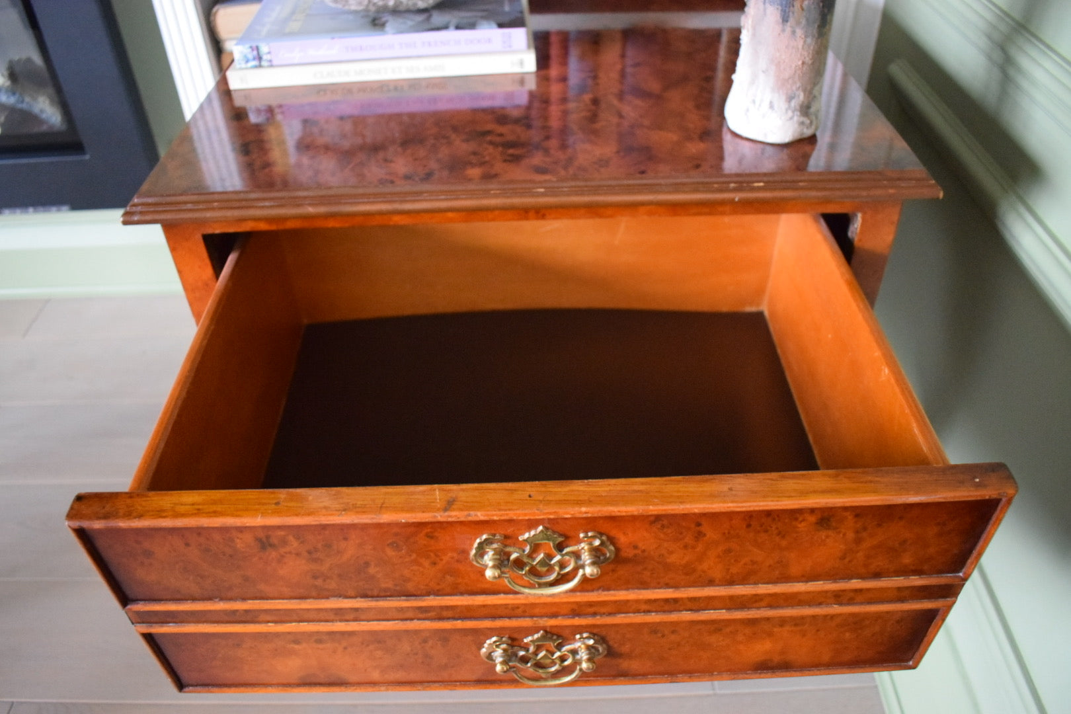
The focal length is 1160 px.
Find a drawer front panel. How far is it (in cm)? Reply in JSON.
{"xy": [632, 558], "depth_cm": 65.9}
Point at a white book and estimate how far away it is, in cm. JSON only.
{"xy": [381, 69], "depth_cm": 87.4}
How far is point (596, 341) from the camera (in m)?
0.95
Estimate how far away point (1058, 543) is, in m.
0.76
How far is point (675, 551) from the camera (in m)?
0.66
